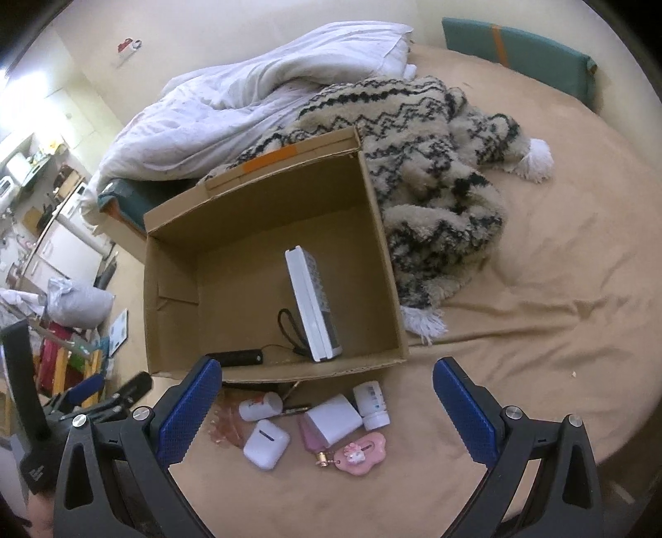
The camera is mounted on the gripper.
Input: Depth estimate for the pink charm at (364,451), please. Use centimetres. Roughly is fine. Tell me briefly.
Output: 21 cm or so.
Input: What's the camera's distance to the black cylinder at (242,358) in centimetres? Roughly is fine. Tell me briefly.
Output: Roughly 30 cm from the viewpoint.
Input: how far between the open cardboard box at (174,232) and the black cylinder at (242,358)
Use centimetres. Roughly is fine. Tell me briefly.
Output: 19 cm or so.
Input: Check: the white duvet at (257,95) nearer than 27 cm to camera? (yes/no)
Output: No.
